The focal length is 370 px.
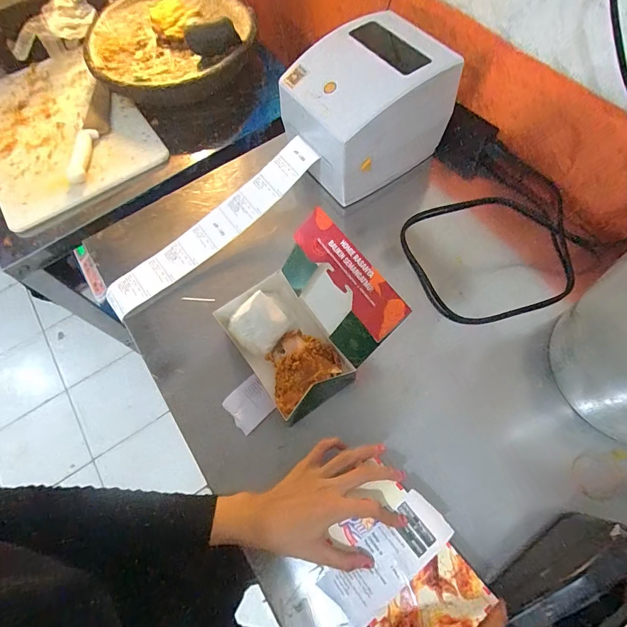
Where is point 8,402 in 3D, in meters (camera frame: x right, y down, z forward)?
(-1.188, 0.347, 1.435)

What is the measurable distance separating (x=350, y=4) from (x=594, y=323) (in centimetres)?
86.6

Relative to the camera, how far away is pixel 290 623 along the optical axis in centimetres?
39.2

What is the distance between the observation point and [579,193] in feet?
1.779

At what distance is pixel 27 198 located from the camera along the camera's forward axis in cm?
64.7

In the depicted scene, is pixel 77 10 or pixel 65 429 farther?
pixel 65 429

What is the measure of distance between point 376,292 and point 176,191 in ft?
1.460

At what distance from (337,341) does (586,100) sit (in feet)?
1.526

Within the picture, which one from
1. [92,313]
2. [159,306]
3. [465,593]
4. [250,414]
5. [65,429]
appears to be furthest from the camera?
[65,429]

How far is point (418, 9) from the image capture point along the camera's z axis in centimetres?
60.1

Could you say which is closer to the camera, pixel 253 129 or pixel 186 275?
pixel 186 275

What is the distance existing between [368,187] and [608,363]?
40.2 centimetres

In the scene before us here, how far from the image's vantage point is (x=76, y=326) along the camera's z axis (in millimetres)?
1455

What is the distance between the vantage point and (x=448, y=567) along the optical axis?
0.358 m

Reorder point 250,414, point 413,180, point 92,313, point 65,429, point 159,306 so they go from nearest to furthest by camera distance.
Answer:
point 250,414 → point 159,306 → point 413,180 → point 92,313 → point 65,429

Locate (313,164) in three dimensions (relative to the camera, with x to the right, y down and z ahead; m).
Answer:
(0.000, -0.228, 0.562)

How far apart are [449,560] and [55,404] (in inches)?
59.62

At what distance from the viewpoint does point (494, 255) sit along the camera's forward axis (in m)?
0.746

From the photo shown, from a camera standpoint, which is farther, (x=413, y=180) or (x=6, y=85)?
(x=6, y=85)

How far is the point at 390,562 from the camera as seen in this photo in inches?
14.40

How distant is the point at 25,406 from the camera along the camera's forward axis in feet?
4.657

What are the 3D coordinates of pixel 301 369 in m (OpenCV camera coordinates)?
(-0.015, 0.072, 0.473)

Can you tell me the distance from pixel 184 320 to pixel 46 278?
31.2cm
